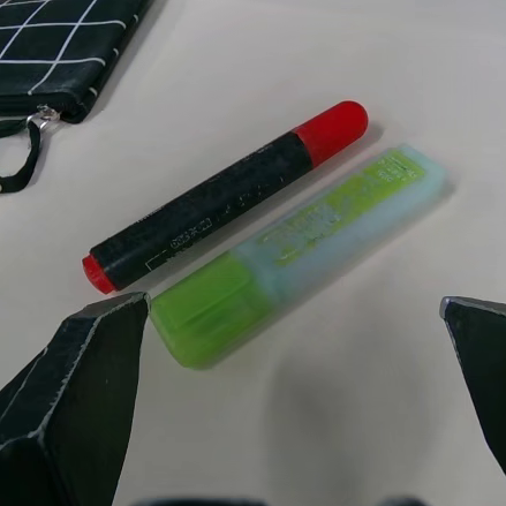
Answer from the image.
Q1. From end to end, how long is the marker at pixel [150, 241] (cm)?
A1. 13 centimetres.

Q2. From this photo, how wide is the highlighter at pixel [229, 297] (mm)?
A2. 28 millimetres.

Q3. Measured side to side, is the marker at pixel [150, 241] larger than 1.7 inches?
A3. No.

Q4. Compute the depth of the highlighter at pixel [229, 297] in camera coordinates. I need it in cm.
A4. 15 centimetres.

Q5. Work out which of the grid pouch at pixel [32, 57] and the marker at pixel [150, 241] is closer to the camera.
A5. The marker.

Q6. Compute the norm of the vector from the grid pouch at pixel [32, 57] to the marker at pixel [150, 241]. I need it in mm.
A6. 169 millimetres.

